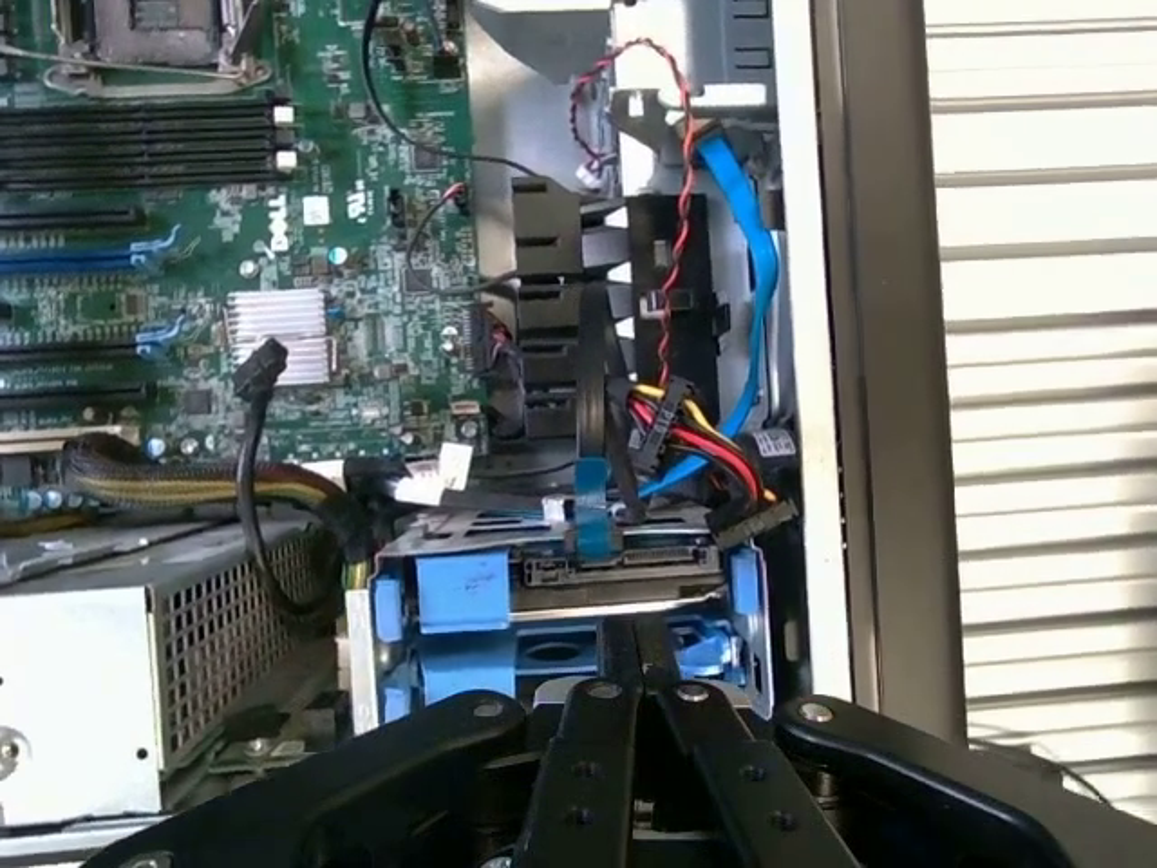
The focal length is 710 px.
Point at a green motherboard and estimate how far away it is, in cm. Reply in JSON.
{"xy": [194, 216], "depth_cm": 33.8}
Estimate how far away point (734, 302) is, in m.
0.268
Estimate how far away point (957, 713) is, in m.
0.204
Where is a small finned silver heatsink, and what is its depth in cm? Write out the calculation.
Location: (286, 315)
Edges: (230, 340), (326, 335)
Size in the image = sqrt((326 - 230)**2 + (340 - 335)**2) = 96 px
Real size ~ 4.5 cm
Depth = focal length * real size / size in the image = 710 * 4.5 / 96 = 33.3 cm
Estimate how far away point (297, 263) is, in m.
0.339
